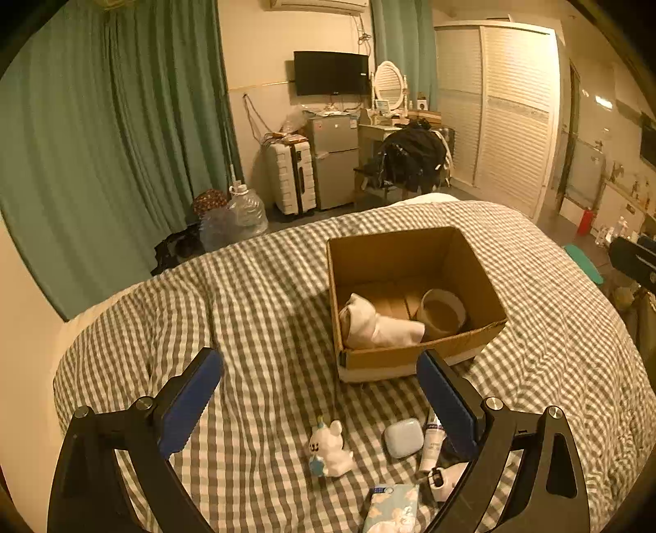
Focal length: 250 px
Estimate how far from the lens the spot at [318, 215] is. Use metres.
~1.958 meters

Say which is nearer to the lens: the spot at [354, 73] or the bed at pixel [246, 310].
The bed at pixel [246, 310]

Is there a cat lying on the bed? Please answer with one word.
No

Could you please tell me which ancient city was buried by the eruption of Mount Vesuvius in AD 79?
The Roman city of Pompeii was buried by that eruption.

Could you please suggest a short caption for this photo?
Robot grippers facing a checkered bed

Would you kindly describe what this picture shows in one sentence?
Two dark robot grippers reach over a bed with a checkered cover, where an open box and several small items lie, in a bedroom with green curtains.

